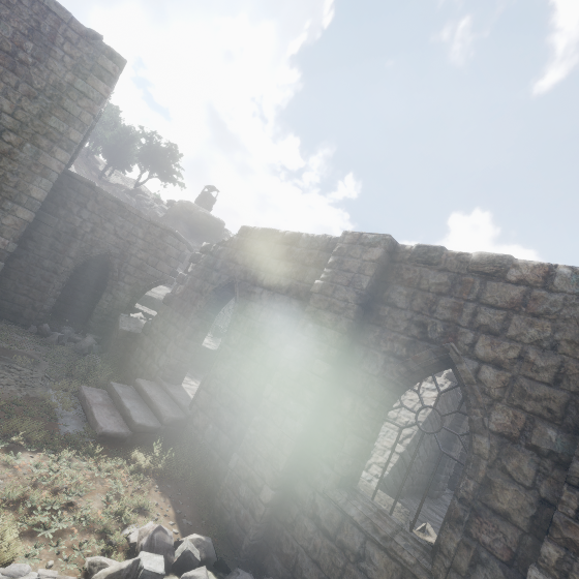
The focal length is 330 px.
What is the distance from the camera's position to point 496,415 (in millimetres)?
5047

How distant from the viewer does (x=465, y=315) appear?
19.3 ft

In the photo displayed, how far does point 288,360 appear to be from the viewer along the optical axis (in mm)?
7406

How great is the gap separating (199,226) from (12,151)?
25.9 meters

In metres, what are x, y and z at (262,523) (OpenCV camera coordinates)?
(-0.54, 4.51, 6.34)

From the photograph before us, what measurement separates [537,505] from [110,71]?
16.5 m

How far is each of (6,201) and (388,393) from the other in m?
13.4

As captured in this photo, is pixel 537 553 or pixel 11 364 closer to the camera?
pixel 537 553

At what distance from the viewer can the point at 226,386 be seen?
8810mm

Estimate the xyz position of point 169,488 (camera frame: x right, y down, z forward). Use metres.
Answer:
(-2.69, 4.43, 7.24)

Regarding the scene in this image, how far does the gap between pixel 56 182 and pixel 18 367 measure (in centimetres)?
741

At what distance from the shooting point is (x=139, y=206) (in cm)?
3868

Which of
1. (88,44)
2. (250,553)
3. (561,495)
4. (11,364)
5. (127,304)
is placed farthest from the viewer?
(127,304)

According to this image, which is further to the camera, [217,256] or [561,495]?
[217,256]

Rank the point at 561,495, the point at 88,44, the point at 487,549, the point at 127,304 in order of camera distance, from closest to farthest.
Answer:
the point at 561,495 < the point at 487,549 < the point at 88,44 < the point at 127,304

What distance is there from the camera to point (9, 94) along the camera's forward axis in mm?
10575

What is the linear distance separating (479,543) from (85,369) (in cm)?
1147

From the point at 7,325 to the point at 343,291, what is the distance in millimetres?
12483

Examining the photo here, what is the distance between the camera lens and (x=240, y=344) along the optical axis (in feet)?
30.0

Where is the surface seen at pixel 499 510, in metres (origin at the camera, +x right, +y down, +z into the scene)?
(2.84, 2.99, 4.60)

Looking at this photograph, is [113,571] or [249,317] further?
[249,317]

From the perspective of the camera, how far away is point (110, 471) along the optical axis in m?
6.77

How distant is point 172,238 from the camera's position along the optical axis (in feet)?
50.7
